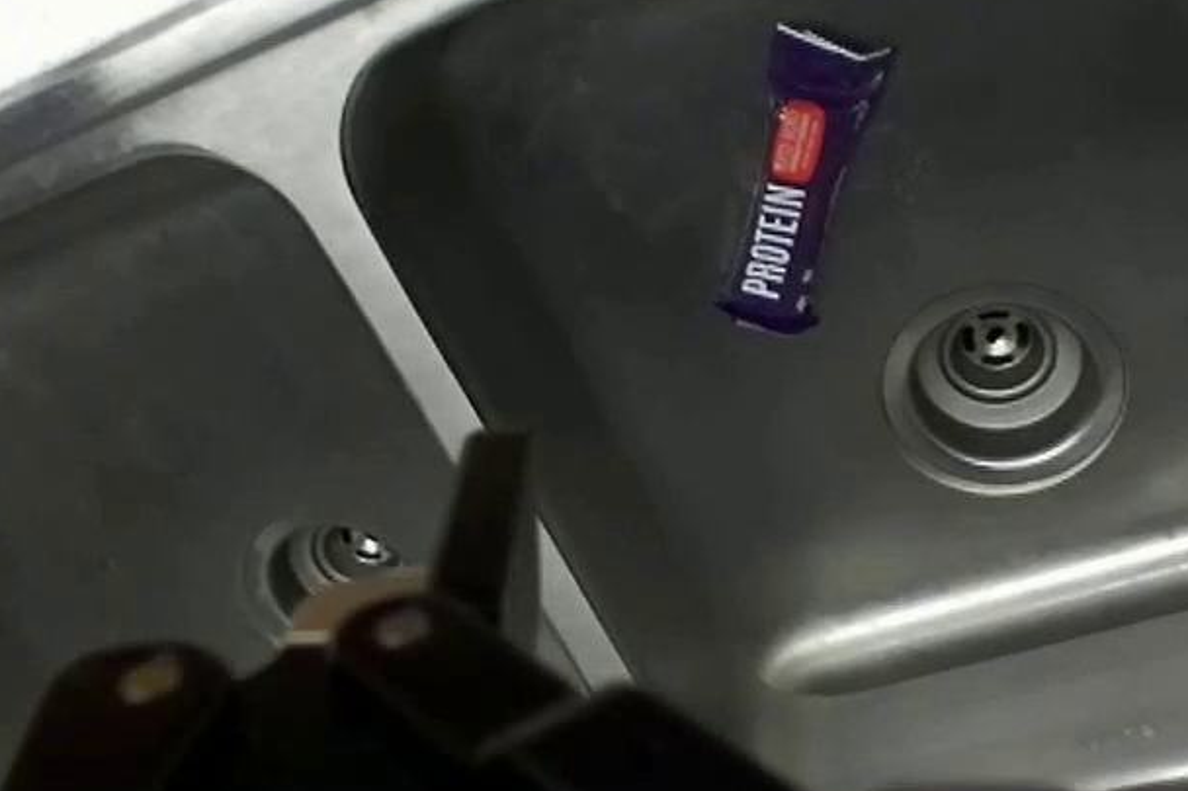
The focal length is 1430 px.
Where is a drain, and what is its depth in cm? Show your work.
Location: (1005, 358)
Endpoints: (884, 389), (1124, 389)
Apparent size = 1124 - 884 = 240 px
Real size ≈ 10.9 cm
Depth = focal length * real size / apparent size = 1430 * 10.9 / 240 = 64.9 cm
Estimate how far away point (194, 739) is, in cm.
10.3
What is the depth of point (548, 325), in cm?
66.4
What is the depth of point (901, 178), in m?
0.625
